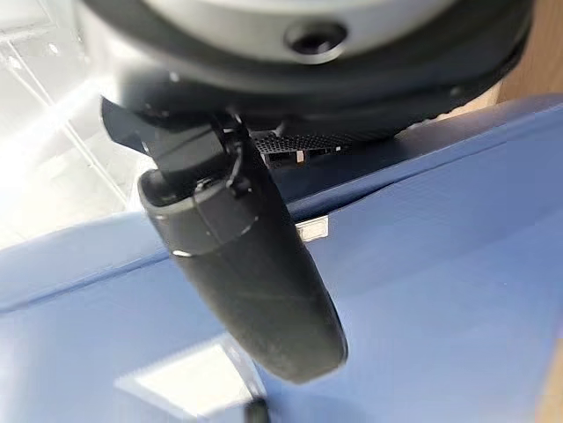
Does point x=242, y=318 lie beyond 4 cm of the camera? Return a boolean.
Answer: true
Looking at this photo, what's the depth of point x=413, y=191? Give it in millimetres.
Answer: about 88 mm
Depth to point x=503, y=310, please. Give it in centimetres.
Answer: about 12.6 cm
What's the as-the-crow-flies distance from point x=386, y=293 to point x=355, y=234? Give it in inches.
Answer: about 1.3 in
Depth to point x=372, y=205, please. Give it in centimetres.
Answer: about 8.9 cm
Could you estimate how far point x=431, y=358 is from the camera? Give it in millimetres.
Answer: about 135 mm
